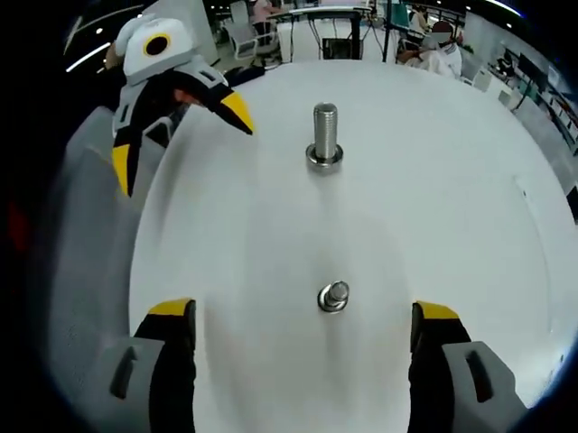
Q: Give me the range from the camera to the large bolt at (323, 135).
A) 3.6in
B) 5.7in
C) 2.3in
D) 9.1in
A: B)
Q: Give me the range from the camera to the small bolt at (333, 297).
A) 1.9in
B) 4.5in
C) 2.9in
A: B)
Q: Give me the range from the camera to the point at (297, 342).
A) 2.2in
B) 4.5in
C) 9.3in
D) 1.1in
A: B)
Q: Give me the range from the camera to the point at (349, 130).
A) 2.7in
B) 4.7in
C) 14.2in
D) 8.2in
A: D)
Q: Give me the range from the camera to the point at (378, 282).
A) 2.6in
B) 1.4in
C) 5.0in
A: C)
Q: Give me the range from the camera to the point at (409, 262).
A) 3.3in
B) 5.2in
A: B)
